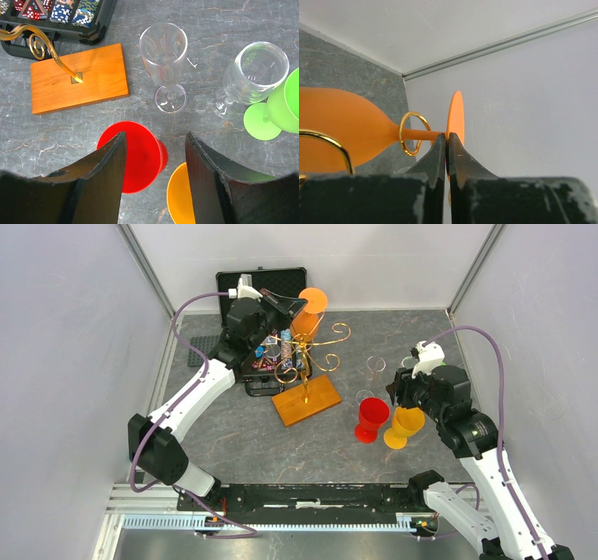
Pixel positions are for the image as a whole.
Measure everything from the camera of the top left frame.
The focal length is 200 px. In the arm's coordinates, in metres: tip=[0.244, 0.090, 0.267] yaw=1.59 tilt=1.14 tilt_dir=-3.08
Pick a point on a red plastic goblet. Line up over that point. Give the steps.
Red plastic goblet: at (145, 156)
Spot straight below the gripper: (170, 152)
Error right in the picture ≈ -0.024 m
Error up in the picture ≈ -0.013 m
Picture right, in the arm's axes = (cos(yaw), sin(yaw)) = (cos(1.59), sin(1.59)) = (-0.019, 1.000)
Picture up, in the arm's axes = (-sin(yaw), cos(yaw)) = (-1.000, -0.019)
Move = error right × picture right + error up × picture up = -0.024 × (-0.019, 1.000) + (-0.013) × (-1.000, -0.019) = (0.013, -0.024) m
Goal = tip + move = (0.244, 0.090) + (0.013, -0.024) = (0.257, 0.066) m
Distance to move = √(0.013² + (-0.024)²) = 0.027 m
Lined up before moving (within 0.02 m)? 0.027 ≥ 0.02, so no
